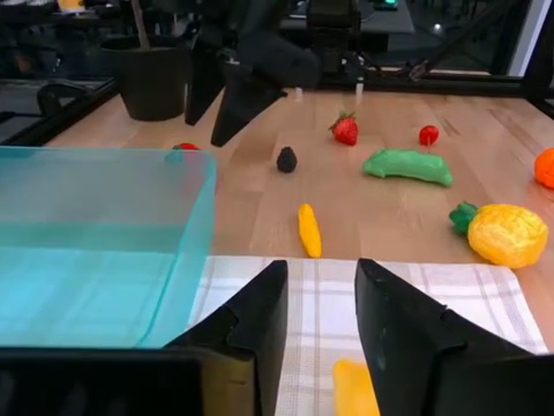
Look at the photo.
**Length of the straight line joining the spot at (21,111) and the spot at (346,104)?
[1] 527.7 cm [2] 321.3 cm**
[2]

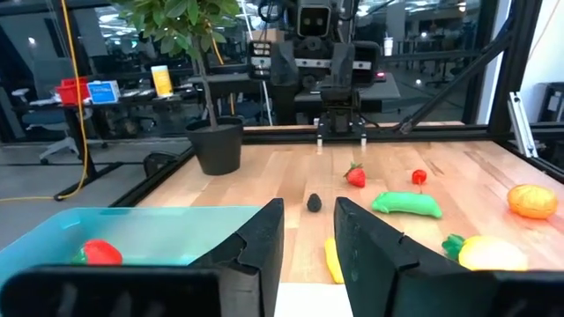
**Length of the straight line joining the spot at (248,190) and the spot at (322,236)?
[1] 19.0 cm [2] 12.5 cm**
[1]

